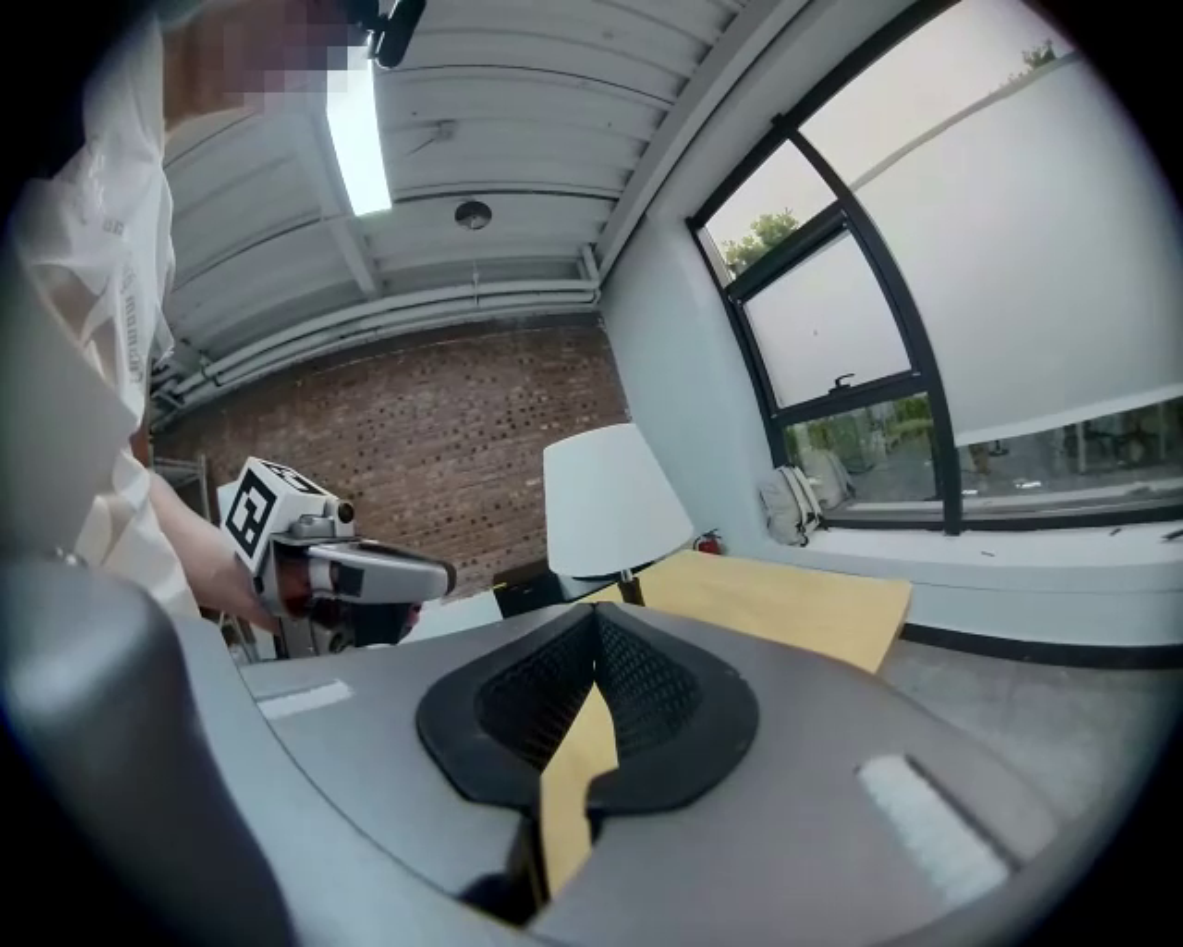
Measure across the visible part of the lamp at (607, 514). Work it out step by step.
Physical size ≈ 17.7 cm
Edge pixels: (547, 518), (684, 511)
Size in the image = √((684 - 547)² + (518 - 511)²) = 137 px
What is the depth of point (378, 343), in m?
1.838
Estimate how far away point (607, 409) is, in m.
2.448
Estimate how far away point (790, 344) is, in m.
1.299
